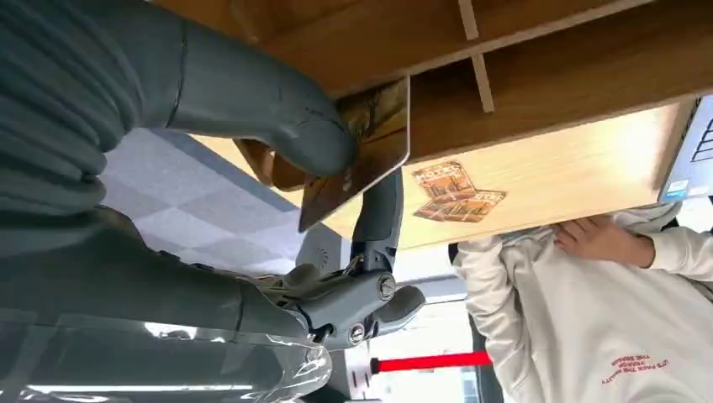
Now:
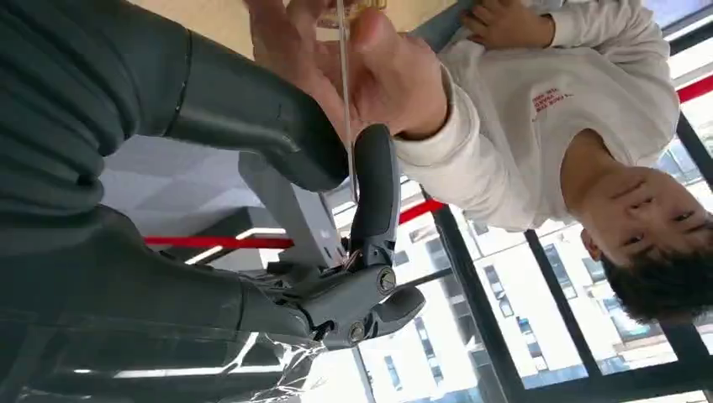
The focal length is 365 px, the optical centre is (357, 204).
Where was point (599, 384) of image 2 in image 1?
out of view
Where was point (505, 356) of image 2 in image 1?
out of view
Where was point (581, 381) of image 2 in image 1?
out of view
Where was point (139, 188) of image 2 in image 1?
[204, 234]
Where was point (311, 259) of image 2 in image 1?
[335, 381]
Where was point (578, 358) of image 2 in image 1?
out of view
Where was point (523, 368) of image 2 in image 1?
out of view
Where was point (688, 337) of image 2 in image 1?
out of view
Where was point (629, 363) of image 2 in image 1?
out of view
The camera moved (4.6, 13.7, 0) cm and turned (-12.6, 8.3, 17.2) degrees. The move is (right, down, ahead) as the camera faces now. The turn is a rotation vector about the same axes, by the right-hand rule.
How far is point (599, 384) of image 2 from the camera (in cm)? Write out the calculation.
Match in image 1: out of view, so can't triangulate
Depth by eye ≈ 257.5 cm
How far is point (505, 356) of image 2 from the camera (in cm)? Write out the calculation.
Match in image 1: out of view, so can't triangulate
Depth by eye ≈ 290.2 cm
